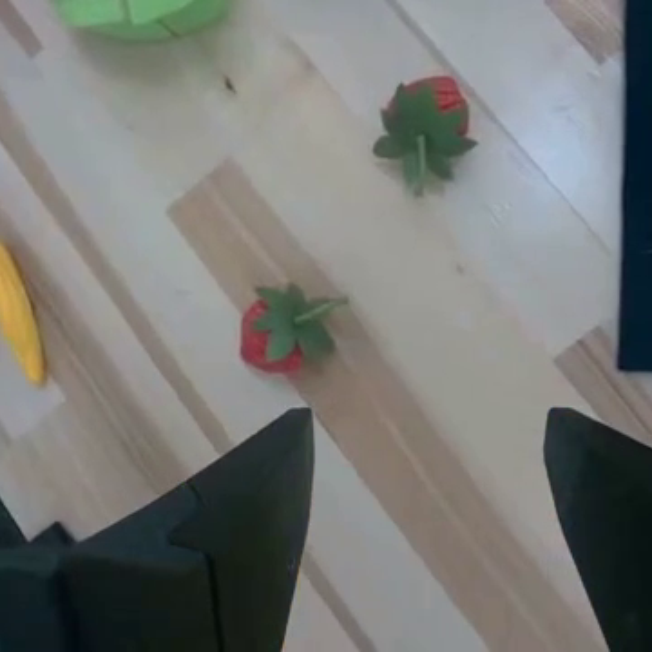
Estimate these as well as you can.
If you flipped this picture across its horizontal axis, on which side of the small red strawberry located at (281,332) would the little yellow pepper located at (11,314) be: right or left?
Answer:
left
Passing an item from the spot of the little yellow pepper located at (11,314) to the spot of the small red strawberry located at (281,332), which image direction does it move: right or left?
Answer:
right
